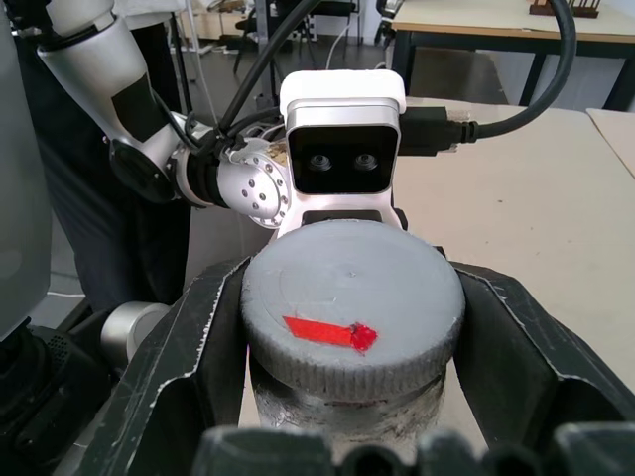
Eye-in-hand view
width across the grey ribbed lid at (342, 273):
4.5 centimetres
